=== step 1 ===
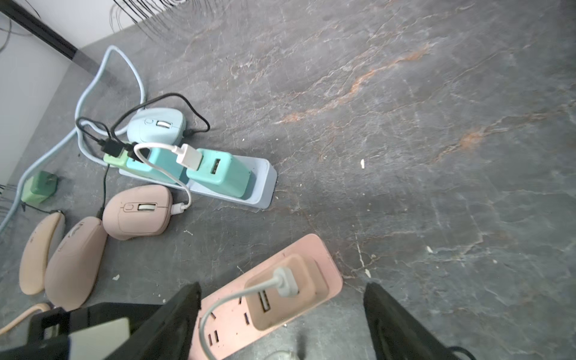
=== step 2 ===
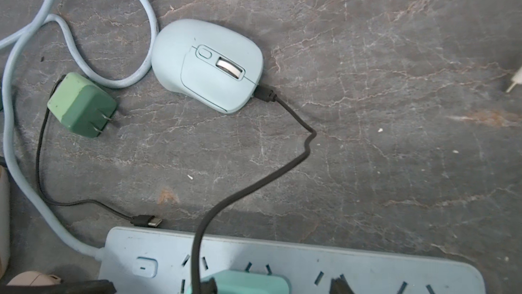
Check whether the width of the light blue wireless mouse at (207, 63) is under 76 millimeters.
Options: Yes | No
Yes
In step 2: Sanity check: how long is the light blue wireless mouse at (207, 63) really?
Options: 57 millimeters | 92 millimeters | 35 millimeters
92 millimeters
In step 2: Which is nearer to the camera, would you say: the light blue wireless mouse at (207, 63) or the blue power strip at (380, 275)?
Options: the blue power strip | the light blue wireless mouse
the blue power strip
